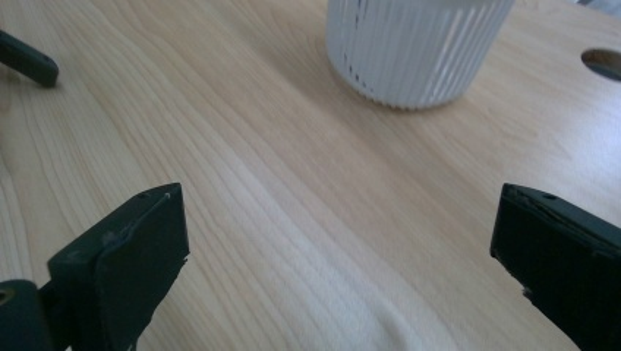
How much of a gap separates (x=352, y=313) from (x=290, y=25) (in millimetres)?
259

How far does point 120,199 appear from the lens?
0.617ft

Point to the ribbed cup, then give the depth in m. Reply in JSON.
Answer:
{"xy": [413, 50], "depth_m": 0.192}

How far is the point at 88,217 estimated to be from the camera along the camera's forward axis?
0.181m

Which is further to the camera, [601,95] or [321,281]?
[601,95]

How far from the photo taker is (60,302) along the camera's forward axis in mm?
55

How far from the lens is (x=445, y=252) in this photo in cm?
17.1

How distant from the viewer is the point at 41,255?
0.552ft

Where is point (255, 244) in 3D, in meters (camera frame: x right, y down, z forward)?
(-0.029, 0.038, 0.172)

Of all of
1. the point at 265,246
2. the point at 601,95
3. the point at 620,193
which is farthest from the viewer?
the point at 601,95

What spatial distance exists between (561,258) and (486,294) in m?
0.105

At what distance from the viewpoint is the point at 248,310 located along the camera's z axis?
0.153 meters

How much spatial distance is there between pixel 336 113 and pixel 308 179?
6.2cm

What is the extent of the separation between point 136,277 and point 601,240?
0.308 ft

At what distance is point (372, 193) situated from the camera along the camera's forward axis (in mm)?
193

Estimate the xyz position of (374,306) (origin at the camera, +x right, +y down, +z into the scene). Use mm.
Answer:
(31, 64, 155)

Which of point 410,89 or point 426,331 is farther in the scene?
point 410,89

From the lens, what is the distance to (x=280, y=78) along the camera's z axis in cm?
25.6
